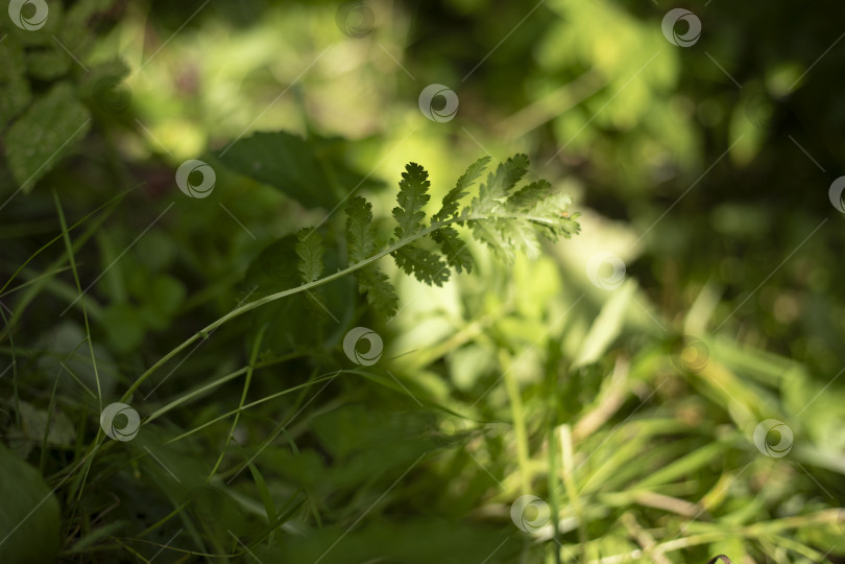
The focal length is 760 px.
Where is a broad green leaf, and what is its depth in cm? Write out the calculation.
Pixel: (296, 167)
Opposite edges: (223, 150), (376, 184)
Apparent span = sqrt((376 - 223)**2 + (184 - 150)**2) = 157 px
True span ~ 6.8 cm
Depth = focal length * true span / apparent span = 760 * 6.8 / 157 = 32.9 cm
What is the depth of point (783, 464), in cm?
38.6
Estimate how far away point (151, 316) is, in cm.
35.5
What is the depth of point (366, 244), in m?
0.256
